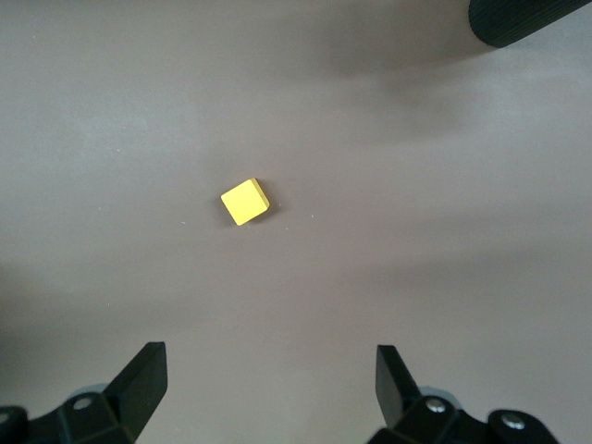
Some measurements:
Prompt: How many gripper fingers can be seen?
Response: Two

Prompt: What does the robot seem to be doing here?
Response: Probably reaching to pick up a small block

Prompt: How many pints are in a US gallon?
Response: Eight pints

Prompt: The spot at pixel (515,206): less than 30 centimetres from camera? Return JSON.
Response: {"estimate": false}

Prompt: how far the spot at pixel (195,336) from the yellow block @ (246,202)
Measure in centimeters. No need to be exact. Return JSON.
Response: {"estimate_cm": 25}

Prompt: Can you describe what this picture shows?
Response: A small yellow block sits on a plain grey surface, with two black gripper fingers at the bottom edge and part of a dark rounded object in the top right corner.

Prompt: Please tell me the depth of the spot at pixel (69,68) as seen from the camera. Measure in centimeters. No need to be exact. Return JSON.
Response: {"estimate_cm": 51}

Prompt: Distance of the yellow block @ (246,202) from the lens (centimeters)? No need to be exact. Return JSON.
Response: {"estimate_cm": 50}

